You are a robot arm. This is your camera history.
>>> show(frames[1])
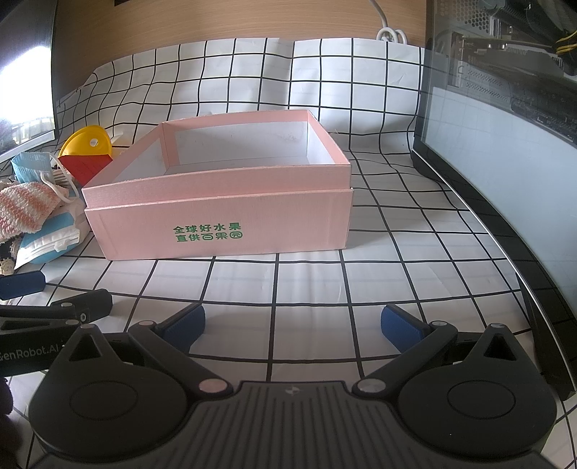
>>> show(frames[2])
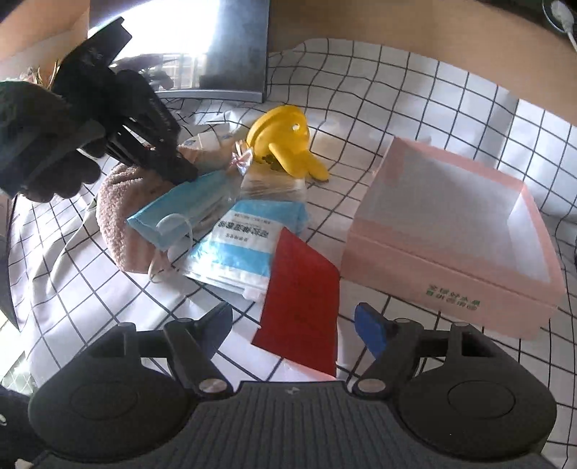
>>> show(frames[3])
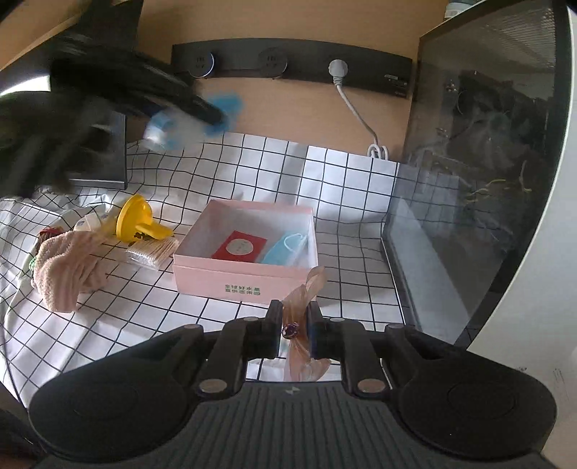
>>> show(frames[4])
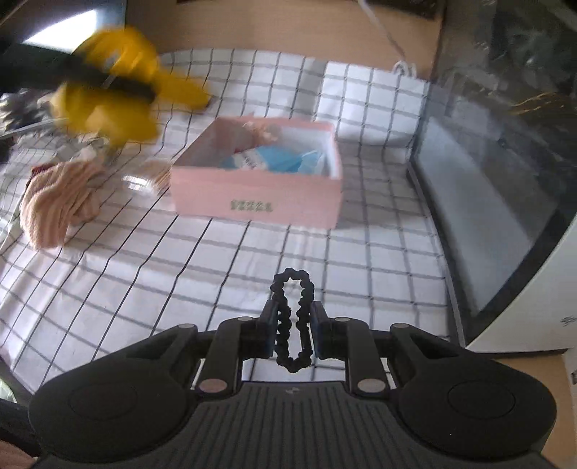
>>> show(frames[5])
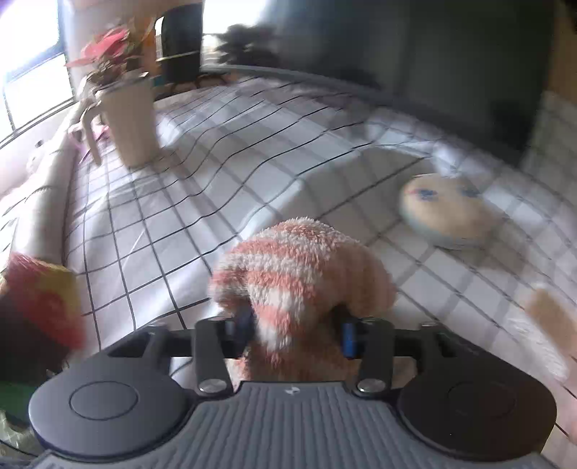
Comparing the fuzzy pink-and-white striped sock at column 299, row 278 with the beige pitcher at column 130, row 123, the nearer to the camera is the fuzzy pink-and-white striped sock.
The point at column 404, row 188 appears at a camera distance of 27 cm.
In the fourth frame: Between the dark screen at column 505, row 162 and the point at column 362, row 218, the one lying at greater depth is the point at column 362, row 218.
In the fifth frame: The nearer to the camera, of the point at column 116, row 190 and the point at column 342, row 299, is the point at column 342, row 299.
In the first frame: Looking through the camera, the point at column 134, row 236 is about 18 cm away.
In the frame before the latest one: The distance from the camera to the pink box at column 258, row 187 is 29 cm.
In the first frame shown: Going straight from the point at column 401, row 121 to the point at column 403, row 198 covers 15 cm.
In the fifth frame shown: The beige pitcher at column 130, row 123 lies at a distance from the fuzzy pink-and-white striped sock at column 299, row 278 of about 34 cm.
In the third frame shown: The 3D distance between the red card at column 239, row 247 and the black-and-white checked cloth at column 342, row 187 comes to 24 cm.
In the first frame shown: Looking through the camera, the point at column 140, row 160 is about 25 cm away.
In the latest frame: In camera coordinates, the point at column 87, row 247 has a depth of 26 cm.
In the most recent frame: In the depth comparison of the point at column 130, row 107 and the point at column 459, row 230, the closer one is the point at column 459, row 230.
